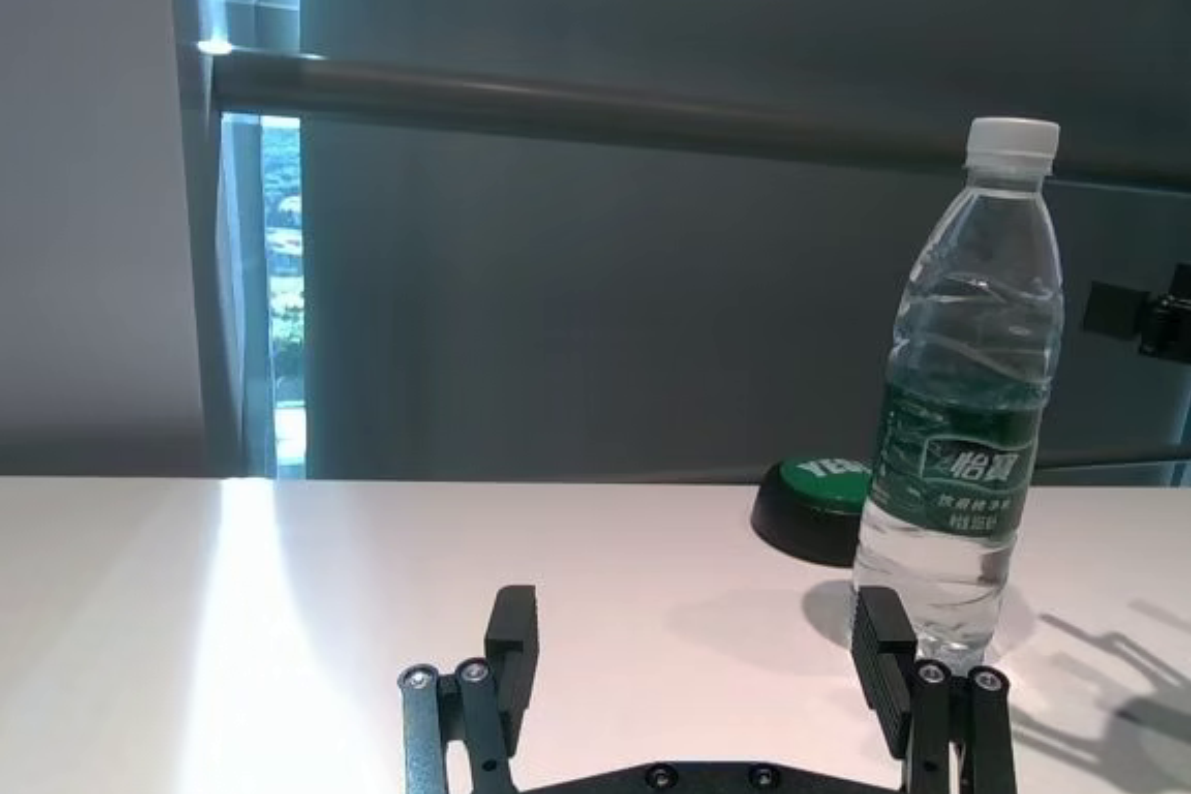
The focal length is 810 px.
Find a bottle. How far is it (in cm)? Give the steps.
Position in the image: (976, 340)
Edge pixels: (888, 371), (1043, 407)
Apparent size = √((1043 - 888)² + (407 - 371)²) = 159 px
True size ≈ 5.8 cm
Depth = focal length × true size / apparent size = 810 × 5.8 / 159 = 29.5 cm
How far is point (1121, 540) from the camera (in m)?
0.487
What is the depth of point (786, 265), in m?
1.045
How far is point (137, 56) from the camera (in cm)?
43.6
